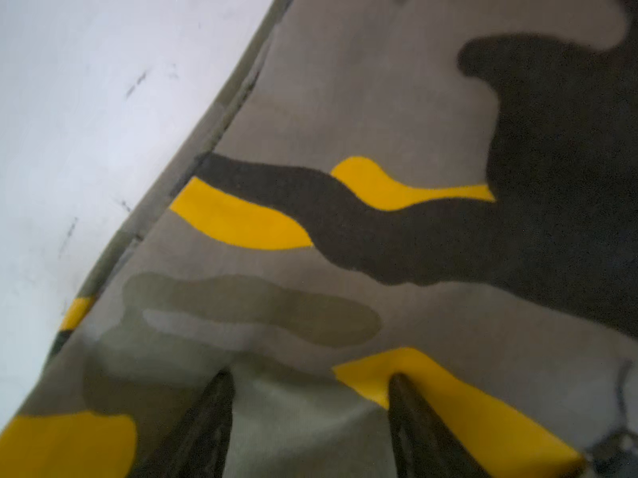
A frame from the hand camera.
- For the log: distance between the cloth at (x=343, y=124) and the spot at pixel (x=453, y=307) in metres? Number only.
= 0.07
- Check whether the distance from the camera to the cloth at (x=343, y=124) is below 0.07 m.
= No.
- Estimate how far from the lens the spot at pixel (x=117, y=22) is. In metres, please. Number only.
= 0.10
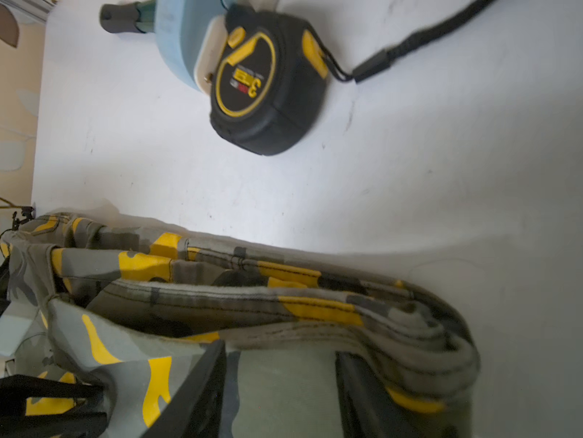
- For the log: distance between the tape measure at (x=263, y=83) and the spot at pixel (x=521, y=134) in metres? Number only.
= 0.10
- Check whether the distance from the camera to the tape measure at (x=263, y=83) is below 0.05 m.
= No.
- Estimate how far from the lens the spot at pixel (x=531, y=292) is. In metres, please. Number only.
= 0.09
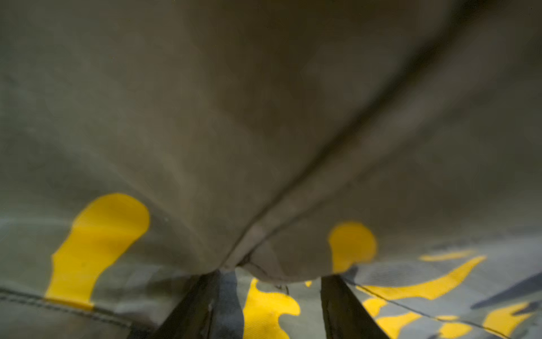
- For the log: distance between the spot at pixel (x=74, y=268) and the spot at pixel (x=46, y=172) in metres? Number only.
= 0.04
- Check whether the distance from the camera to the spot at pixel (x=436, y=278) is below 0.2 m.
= Yes.
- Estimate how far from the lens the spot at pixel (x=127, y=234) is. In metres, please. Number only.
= 0.08
